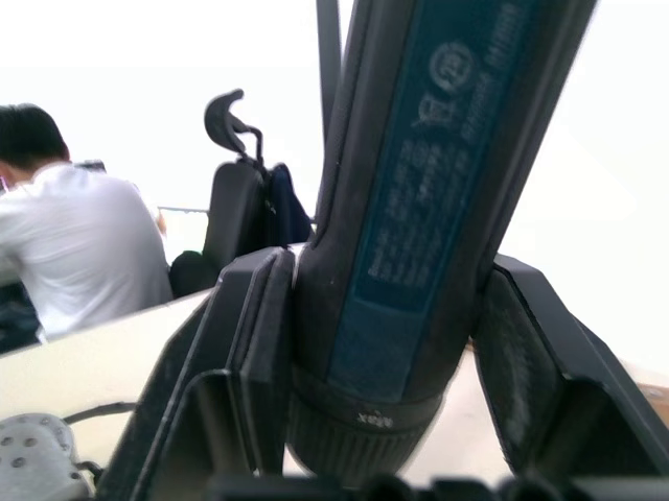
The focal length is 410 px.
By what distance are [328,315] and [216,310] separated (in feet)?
0.066

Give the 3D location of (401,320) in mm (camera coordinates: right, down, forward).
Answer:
(12, 13, 71)

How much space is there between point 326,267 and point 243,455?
0.033 m

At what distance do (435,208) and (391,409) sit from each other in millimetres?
41

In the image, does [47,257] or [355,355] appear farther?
[47,257]

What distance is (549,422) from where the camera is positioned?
0.060 metres

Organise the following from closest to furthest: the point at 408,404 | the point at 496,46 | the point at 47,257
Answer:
the point at 496,46 → the point at 408,404 → the point at 47,257

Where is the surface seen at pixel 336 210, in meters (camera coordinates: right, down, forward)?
(0.000, -0.006, 0.069)

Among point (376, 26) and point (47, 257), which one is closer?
point (376, 26)

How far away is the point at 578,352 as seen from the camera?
6.0 cm

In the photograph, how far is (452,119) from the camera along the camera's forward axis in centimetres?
5.9

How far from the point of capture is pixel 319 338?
77 mm

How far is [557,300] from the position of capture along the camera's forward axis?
0.225 feet

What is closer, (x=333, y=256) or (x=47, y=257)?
(x=333, y=256)

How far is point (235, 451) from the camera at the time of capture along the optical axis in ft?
0.203

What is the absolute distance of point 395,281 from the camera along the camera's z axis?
0.223 ft

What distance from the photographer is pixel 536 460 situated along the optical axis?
0.063 meters

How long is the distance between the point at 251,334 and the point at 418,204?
3.2cm

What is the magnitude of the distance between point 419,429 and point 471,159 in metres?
0.057

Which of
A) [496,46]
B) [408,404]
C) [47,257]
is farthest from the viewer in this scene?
[47,257]

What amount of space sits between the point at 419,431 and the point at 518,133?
6.2cm

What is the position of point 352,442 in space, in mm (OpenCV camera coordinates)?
(4, 40, 83)

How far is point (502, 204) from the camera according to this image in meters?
0.065
